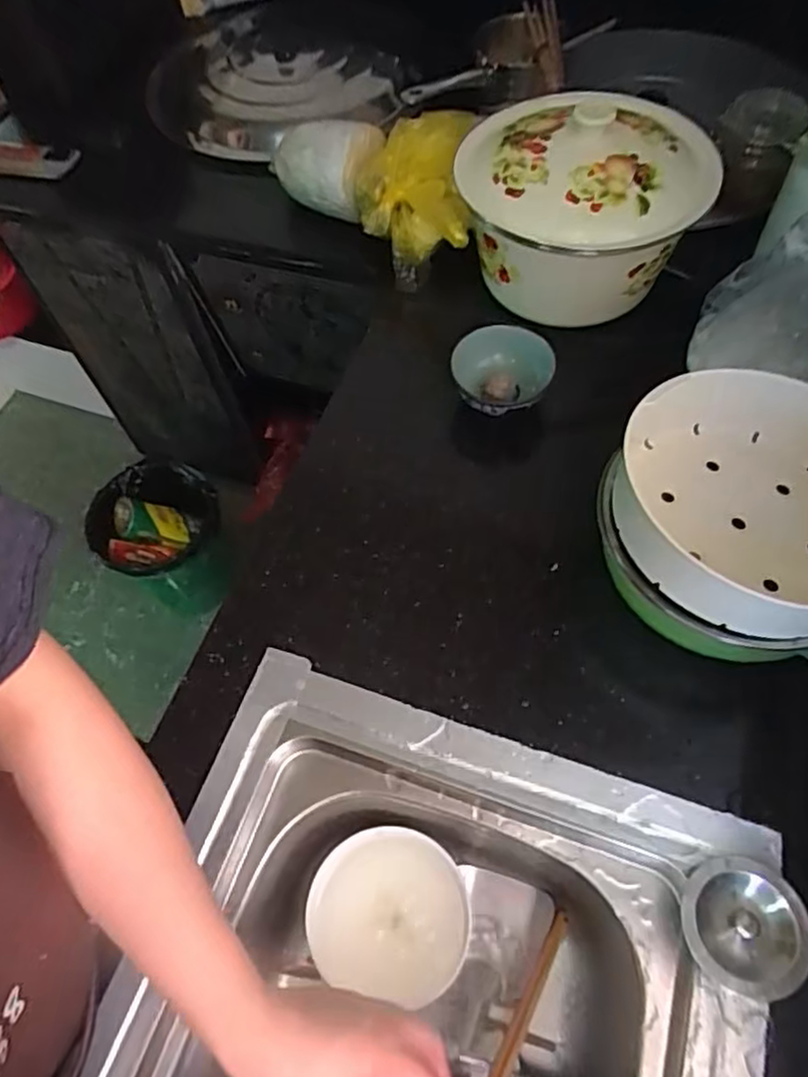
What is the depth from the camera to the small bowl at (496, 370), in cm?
70.1
